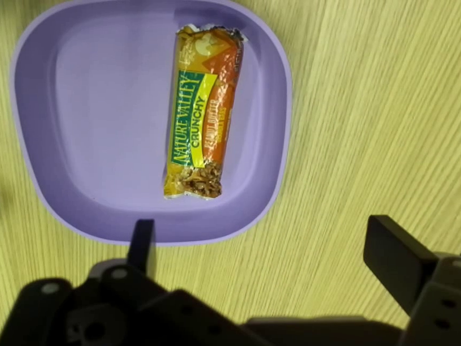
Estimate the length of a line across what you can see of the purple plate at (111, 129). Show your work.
Real size ≈ 18.7 cm
Edges: (15, 123), (289, 123)
Size in pixels = 289 − 15 = 274 px
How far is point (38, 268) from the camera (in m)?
0.390
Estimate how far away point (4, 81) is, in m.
0.291
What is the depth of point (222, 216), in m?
0.327
